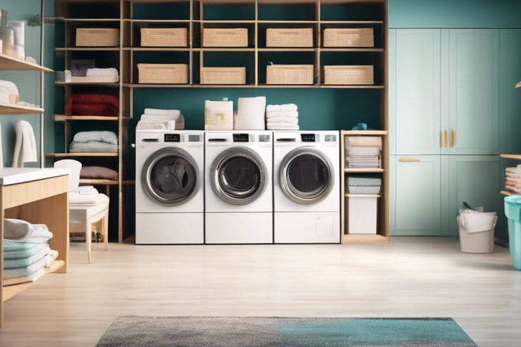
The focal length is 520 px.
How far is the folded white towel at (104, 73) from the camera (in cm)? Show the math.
Edges: (86, 72), (118, 72)
Physical span: about 31.0 cm
Span in the image = 118 - 86 = 32 px
Depth = focal length * physical span / span in the image = 520 * 31.0 / 32 = 503.8 cm
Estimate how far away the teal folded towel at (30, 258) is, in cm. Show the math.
Edges: (3, 266), (49, 250)
Physical span: about 26.0 cm
Span in the image = sqrt((49 - 3)^2 + (266 - 250)^2) = 49 px
Depth = focal length * physical span / span in the image = 520 * 26.0 / 49 = 275.9 cm
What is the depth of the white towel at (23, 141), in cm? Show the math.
Edges: (26, 121), (22, 167)
Physical span: about 36.5 cm
Span in the image = sqrt((26 - 22)^2 + (167 - 121)^2) = 46 px
Depth = focal length * physical span / span in the image = 520 * 36.5 / 46 = 412.6 cm
